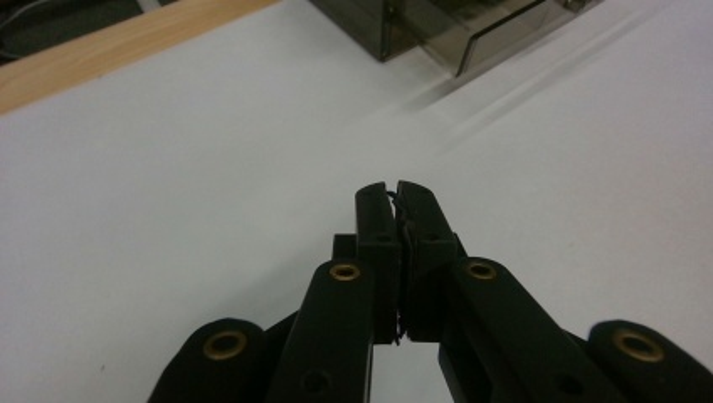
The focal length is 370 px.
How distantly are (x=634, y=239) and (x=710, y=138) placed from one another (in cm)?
10.8

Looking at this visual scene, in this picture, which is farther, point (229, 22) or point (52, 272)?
point (229, 22)

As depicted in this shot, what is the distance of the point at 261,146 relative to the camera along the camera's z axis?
0.804 ft

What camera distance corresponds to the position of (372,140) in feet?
0.810

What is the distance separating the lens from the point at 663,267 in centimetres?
19.9

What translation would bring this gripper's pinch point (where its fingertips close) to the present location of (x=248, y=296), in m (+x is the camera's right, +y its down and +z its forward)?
(-0.067, 0.044, 0.081)

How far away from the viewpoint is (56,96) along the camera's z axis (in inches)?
10.74

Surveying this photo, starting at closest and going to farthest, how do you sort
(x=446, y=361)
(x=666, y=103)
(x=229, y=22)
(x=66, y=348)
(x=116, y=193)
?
(x=446, y=361) < (x=66, y=348) < (x=116, y=193) < (x=666, y=103) < (x=229, y=22)

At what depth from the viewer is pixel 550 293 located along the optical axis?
0.632 feet

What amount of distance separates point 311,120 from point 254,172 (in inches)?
2.20

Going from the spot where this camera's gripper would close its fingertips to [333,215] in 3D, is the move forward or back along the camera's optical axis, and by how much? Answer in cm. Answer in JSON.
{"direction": "forward", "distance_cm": 10.5}

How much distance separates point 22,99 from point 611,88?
449mm

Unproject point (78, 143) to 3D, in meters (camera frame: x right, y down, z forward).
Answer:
(-0.190, -0.040, 0.248)

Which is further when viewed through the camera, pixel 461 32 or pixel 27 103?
pixel 27 103

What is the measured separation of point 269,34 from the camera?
306 millimetres

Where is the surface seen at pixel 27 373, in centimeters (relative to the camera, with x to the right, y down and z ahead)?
(-15.8, 8.4, 17.5)

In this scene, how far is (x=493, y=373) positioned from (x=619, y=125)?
267mm

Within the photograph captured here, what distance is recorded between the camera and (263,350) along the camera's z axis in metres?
0.059

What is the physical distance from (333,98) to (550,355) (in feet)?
0.789

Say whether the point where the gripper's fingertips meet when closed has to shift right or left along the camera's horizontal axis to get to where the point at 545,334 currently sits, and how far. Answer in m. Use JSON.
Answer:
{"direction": "right", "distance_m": 0.019}

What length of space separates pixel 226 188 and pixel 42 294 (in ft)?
0.363

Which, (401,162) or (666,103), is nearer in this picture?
(401,162)

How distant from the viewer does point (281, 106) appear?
0.865 ft

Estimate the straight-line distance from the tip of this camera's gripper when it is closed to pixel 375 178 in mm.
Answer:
121

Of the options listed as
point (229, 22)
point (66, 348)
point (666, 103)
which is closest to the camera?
point (66, 348)

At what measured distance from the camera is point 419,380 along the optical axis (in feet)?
0.564

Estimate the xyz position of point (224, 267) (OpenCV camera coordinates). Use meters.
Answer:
(-0.072, 0.037, 0.202)
